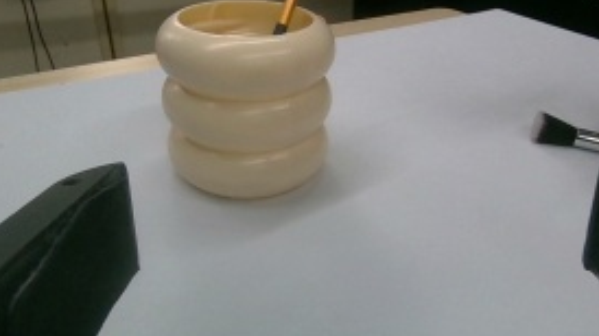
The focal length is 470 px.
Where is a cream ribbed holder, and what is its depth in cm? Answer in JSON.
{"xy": [248, 88], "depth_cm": 24.4}
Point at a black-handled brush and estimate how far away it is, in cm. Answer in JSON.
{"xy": [556, 132], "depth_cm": 35.2}
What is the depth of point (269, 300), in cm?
22.0
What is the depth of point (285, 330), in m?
0.205
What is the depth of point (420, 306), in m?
0.220
